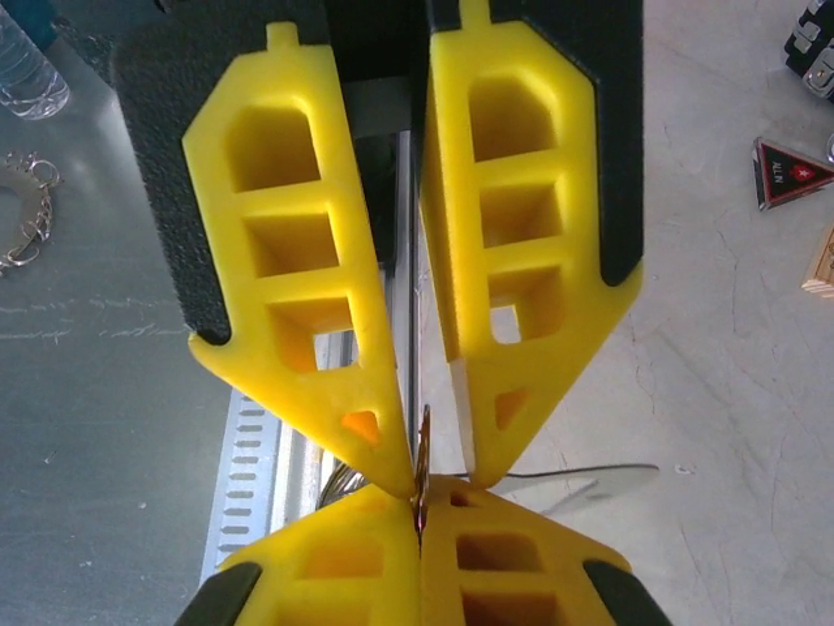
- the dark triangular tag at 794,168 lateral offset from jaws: 11.5 inches to the right
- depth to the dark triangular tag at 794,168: 15.4 inches
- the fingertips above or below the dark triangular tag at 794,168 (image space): below
